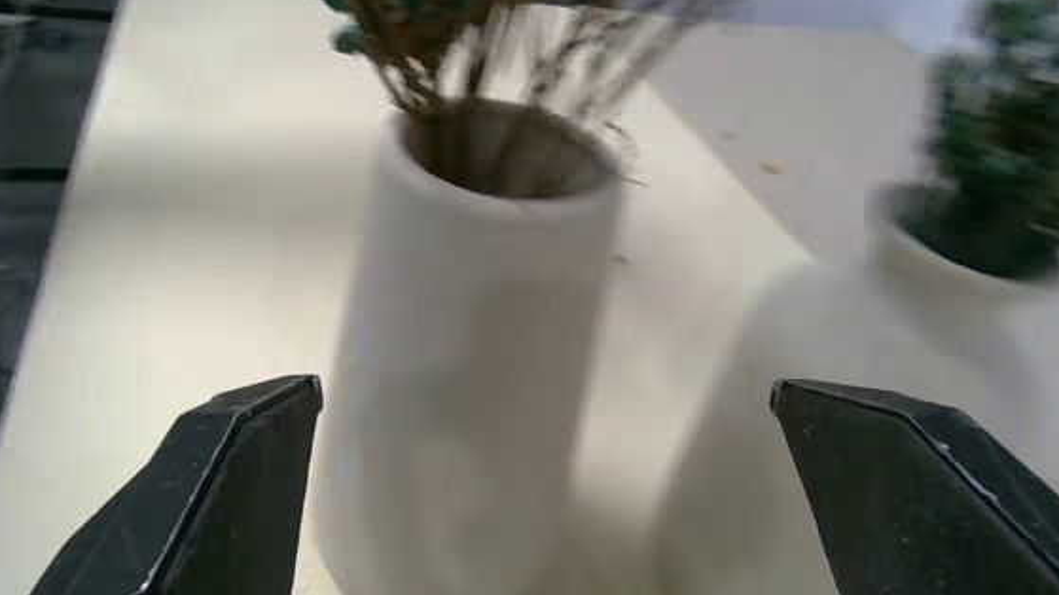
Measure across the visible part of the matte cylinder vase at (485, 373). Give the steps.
Real span ≈ 6.5 cm
Opposite edges: (339, 346), (582, 392)
Span in pixels = sqrt((582 - 339)^2 + (392 - 346)^2) = 247 px
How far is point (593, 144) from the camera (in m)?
0.18
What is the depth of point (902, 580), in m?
0.08
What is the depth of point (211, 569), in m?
0.07
